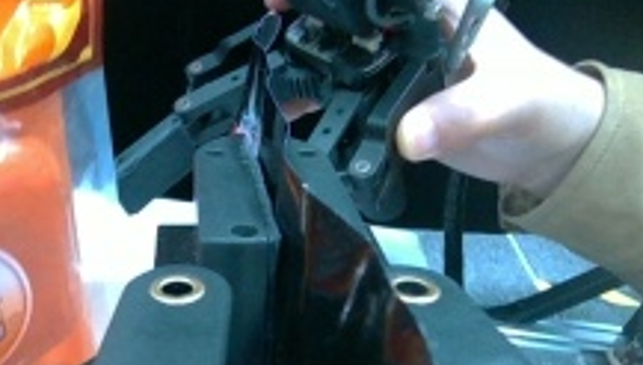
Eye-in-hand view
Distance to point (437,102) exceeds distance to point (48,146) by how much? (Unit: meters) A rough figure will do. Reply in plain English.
Roughly 0.11 m farther from the camera.
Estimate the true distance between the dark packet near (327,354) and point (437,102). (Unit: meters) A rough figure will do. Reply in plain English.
0.18 m
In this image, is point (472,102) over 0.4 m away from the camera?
No.
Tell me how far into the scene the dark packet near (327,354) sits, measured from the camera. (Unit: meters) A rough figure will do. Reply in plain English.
Estimated at 0.08 m.
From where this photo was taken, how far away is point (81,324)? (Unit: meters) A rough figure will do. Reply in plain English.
Maybe 0.17 m.
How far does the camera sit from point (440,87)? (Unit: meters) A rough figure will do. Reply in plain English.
0.26 m from the camera.
